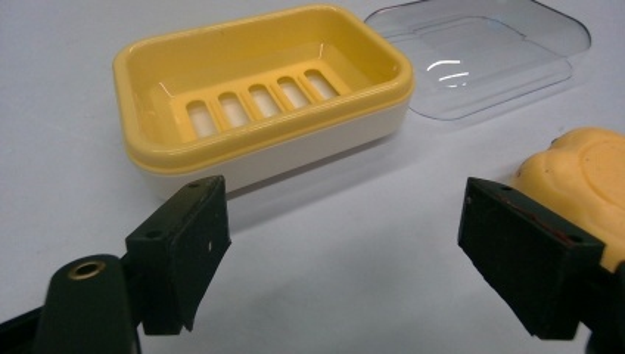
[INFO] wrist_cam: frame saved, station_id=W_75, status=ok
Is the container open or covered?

Open, with nothing in it

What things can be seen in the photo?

A yellow and white soap dish, a clear plastic lid, a yellow flower-shaped soap and two black gripper fingers.

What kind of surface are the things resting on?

They are on a plain, smooth, pale surface.

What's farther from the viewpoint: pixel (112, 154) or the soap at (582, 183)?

pixel (112, 154)

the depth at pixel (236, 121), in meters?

0.167

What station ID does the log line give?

W_75

